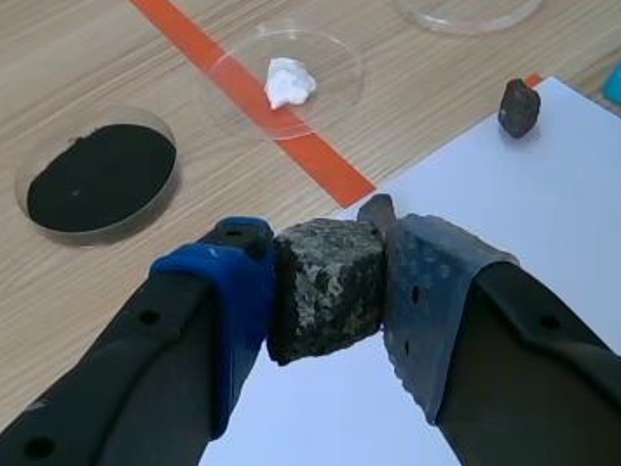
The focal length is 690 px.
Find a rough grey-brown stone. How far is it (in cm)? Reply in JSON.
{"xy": [318, 306], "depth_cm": 13.8}
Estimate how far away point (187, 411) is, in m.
0.109
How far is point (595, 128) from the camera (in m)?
0.343
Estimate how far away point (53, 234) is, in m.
0.358
